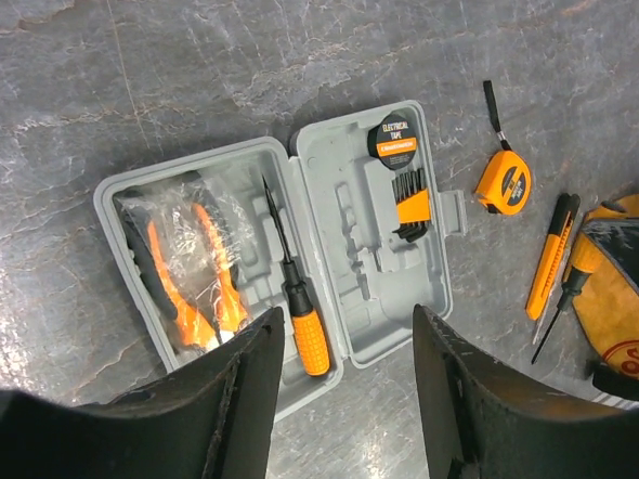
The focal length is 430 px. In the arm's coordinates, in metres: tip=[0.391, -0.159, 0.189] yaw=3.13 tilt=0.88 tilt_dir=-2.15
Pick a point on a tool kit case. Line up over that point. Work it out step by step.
Tool kit case: pixel (368, 314)
Going straight down, the gripper lands at: (221, 261)
Offset right in the image ≈ 0.133 m
Offset up in the image ≈ -0.063 m
Image right, in the arm's axes = (cos(yaw), sin(yaw)) = (cos(3.13), sin(3.13)) = (-1.000, 0.012)
Image up, in the arm's axes = (-sin(yaw), cos(yaw)) = (-0.012, -1.000)
Move = offset right × image right + offset up × image up = 0.133 × (-1.000, 0.012) + (-0.063) × (-0.012, -1.000) = (-0.132, 0.065) m
New position = tip + move = (0.391, -0.159) + (-0.132, 0.065) = (0.259, -0.094) m
Distance to move = √((-0.132)² + 0.065²) = 0.147 m
Lined up before the move (within 0.02 m)? 0.147 ≥ 0.02, so no
